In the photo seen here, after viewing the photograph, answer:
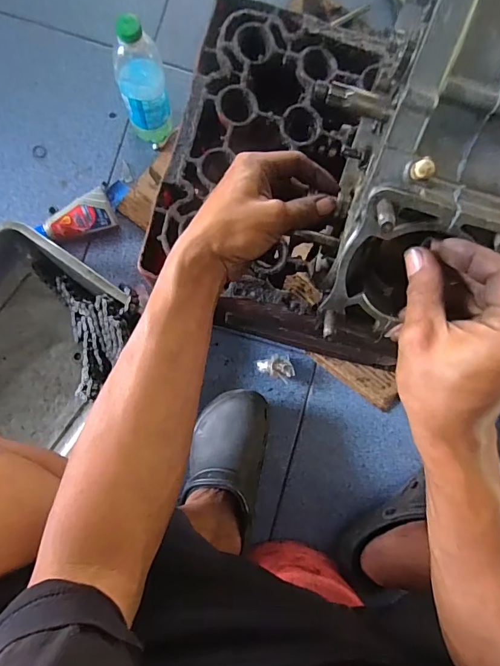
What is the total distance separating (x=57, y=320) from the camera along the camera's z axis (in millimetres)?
660

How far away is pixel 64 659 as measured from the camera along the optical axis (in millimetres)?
202

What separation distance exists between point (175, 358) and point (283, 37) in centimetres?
36.1

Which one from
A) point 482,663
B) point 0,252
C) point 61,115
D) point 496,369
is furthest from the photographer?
point 61,115

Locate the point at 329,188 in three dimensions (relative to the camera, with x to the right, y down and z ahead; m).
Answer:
(0.064, -0.117, 0.356)

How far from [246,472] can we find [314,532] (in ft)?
0.58

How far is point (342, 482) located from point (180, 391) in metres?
0.47

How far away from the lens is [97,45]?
714 mm

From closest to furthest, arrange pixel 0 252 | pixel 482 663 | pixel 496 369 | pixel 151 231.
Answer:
1. pixel 496 369
2. pixel 482 663
3. pixel 151 231
4. pixel 0 252

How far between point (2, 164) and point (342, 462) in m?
0.72

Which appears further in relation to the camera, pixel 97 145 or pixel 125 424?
pixel 97 145

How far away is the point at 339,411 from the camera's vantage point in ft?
2.24

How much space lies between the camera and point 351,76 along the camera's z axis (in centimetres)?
45.2

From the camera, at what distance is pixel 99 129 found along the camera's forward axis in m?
0.71

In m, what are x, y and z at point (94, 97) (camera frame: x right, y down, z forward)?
(-0.255, -0.383, 0.710)

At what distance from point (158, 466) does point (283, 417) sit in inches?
15.92

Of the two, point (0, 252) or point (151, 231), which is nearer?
point (151, 231)

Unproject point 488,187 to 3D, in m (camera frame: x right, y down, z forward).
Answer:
(0.160, -0.097, 0.297)

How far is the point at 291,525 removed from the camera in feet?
2.15

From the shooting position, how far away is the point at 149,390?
289 mm

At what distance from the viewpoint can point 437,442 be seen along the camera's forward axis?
260 mm

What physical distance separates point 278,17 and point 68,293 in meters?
0.44
